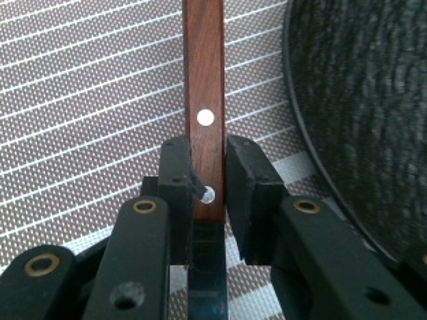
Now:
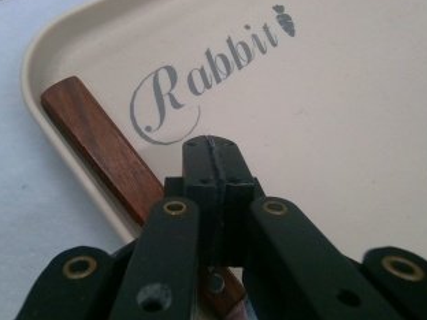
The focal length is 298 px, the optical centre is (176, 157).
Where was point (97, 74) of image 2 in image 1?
out of view
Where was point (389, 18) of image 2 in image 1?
out of view
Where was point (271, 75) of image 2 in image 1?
out of view
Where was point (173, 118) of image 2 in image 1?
out of view
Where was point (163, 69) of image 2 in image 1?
out of view
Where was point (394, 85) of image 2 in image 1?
out of view
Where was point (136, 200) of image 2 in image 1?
moved
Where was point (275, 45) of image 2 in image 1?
out of view
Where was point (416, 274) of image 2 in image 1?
on the gripper
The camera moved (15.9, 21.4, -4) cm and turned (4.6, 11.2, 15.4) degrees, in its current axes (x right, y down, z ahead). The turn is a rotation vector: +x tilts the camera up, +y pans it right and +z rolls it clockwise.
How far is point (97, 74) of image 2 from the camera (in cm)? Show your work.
Match in image 1: out of view, so can't triangulate
Depth: about 12.4 cm
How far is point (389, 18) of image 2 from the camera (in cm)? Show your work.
Match in image 1: out of view, so can't triangulate
Depth: about 16.0 cm
